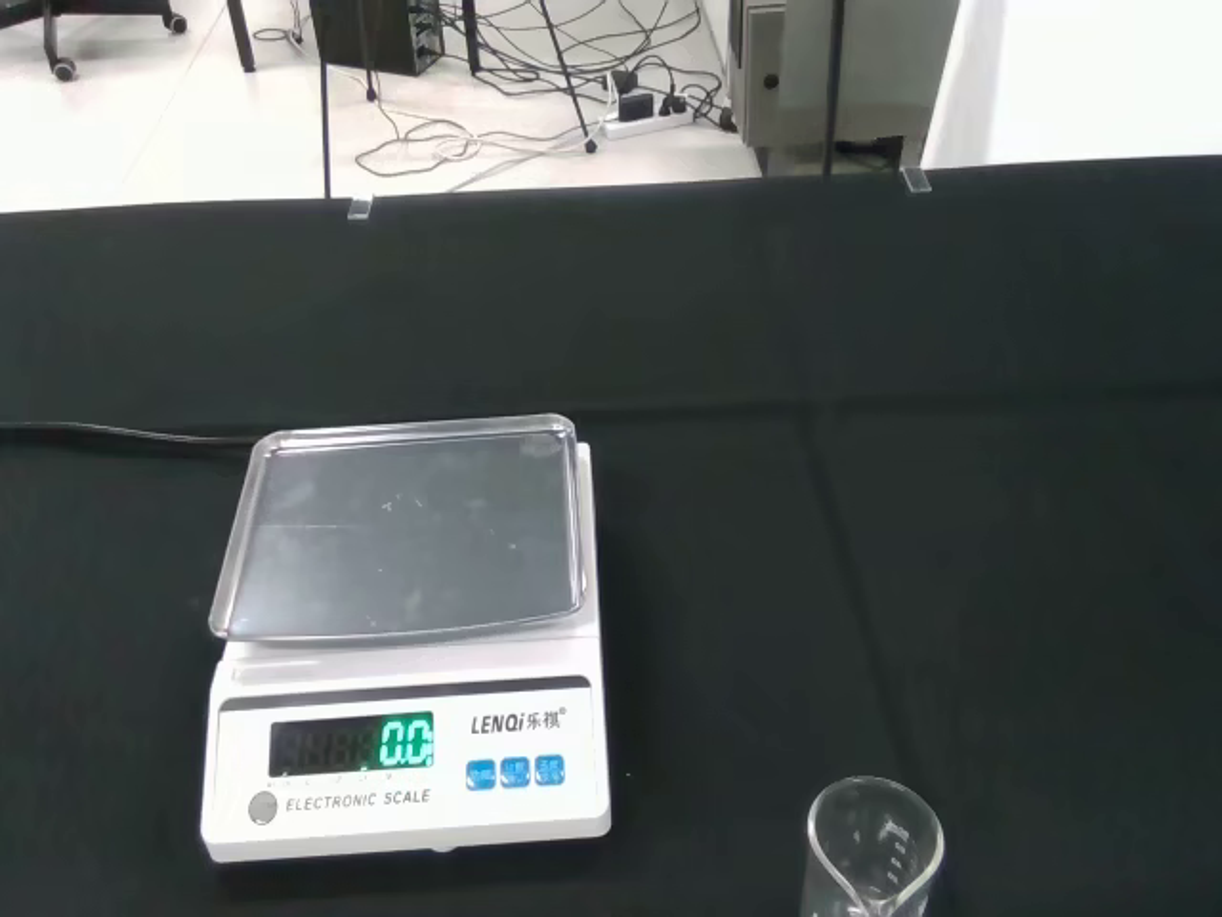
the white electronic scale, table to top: 7.1 cm
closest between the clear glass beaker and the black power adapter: the clear glass beaker
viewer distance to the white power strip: 269.1 cm
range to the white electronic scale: 57.4 cm
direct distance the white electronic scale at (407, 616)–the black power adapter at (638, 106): 235.6 cm
